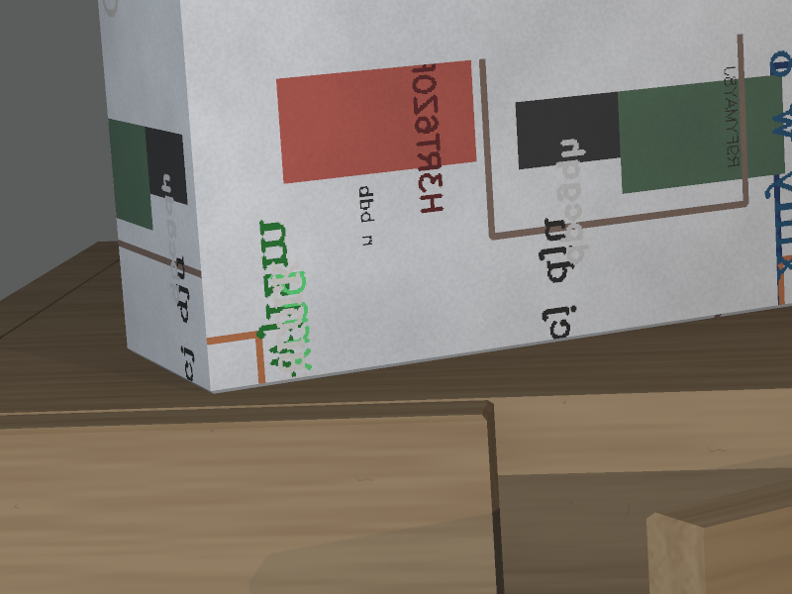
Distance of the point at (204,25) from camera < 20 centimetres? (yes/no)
No
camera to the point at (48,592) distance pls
44.6 centimetres
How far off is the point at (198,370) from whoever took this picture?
46.6 centimetres
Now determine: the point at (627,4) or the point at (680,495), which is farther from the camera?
The point at (680,495)
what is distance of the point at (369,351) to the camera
47.4 centimetres
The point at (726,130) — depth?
50.1 centimetres
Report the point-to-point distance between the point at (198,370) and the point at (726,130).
12.9 centimetres
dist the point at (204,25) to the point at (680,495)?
27.5 centimetres
